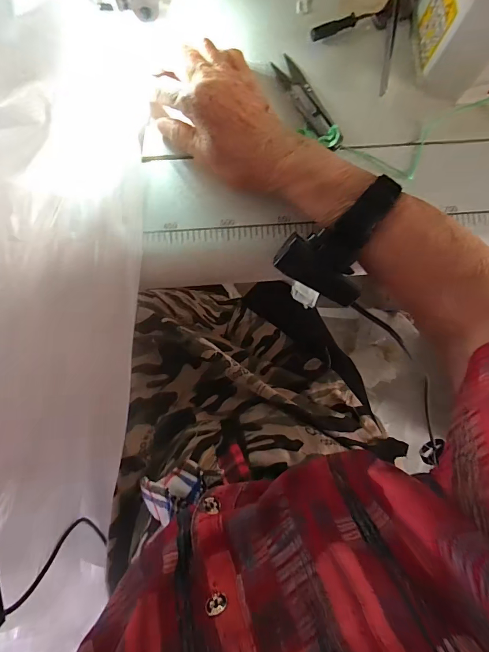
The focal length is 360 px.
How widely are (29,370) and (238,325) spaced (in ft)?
1.175

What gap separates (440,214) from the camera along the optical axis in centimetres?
26.4

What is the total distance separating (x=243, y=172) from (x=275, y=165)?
1.08 inches

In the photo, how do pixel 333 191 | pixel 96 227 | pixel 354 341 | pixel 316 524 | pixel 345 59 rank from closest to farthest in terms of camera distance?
pixel 316 524 < pixel 333 191 < pixel 96 227 < pixel 345 59 < pixel 354 341

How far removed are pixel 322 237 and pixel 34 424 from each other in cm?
28.4

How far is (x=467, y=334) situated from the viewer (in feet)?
0.834

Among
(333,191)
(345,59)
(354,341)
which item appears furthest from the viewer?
(354,341)

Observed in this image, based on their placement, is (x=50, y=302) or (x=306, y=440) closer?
(x=50, y=302)

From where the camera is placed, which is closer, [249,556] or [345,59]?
[249,556]

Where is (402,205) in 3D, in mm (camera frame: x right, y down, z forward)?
(116, -88, 269)

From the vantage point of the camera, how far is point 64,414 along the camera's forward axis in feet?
1.056

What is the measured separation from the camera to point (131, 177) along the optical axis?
12.45 inches

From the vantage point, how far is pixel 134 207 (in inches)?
12.38

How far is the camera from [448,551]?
178mm

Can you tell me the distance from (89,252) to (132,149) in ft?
0.331

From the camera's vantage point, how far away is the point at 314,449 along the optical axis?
14.71 inches

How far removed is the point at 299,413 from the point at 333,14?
397 mm

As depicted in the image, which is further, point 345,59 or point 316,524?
point 345,59

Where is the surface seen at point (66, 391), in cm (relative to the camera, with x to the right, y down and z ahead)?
(-15.6, 5.7, 31.4)

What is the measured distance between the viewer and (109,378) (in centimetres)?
33.3

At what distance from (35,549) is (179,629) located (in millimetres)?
195

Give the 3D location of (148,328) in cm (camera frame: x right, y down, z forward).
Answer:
(-14.4, 0.3, 53.7)

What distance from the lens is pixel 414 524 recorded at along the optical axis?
20.4 cm
